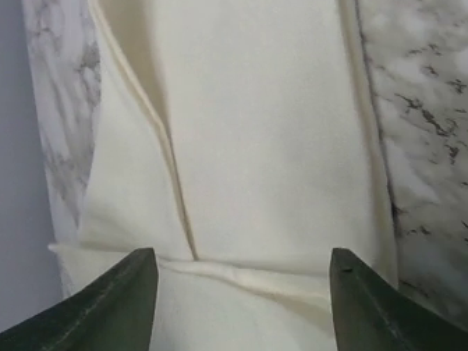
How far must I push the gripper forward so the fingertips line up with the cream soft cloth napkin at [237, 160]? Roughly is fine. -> Around 6 cm.
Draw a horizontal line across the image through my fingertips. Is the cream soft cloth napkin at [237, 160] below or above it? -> Above.
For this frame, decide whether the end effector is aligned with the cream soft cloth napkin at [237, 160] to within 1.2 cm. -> No.
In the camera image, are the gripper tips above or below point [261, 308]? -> Above.
